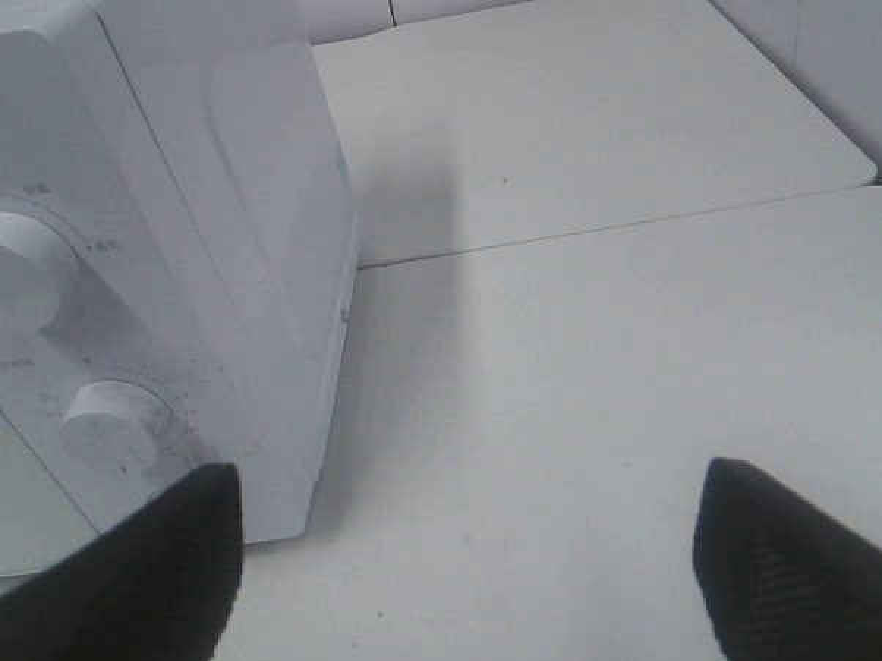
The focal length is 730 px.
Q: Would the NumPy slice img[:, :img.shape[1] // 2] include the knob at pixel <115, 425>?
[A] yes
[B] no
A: [A]
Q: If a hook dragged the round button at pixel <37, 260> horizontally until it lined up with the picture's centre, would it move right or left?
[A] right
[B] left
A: [A]
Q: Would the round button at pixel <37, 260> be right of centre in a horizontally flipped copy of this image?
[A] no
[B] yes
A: [B]
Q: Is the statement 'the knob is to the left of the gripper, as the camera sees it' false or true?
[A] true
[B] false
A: [A]
